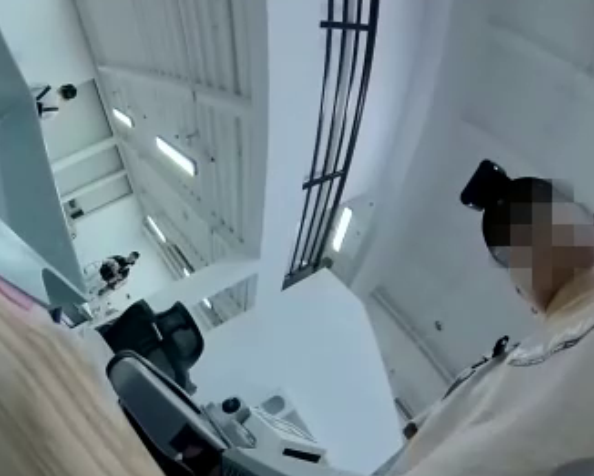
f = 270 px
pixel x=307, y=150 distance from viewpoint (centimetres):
370.0
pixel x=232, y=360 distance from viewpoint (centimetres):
422.6
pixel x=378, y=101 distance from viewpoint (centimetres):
458.9
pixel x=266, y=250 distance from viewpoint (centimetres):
426.7
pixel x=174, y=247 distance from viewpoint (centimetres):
679.3
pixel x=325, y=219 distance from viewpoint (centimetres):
538.6
